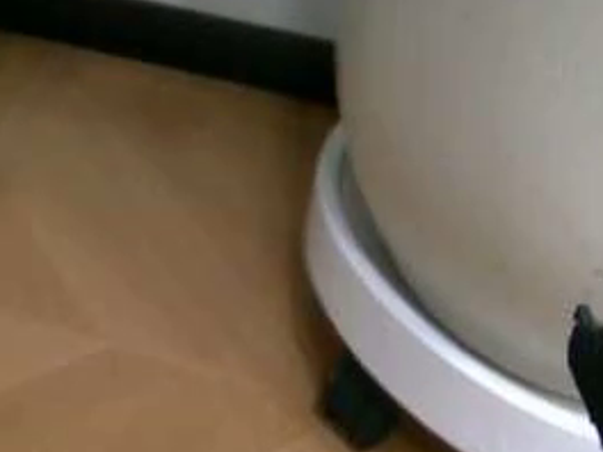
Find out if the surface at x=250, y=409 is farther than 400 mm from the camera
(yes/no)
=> yes
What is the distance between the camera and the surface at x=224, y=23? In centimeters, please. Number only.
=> 95.4
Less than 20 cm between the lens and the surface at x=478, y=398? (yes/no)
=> no
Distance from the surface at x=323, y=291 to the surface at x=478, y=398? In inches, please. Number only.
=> 5.2
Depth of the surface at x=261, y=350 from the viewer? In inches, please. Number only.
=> 24.5
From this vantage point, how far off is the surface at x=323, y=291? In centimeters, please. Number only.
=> 56.9
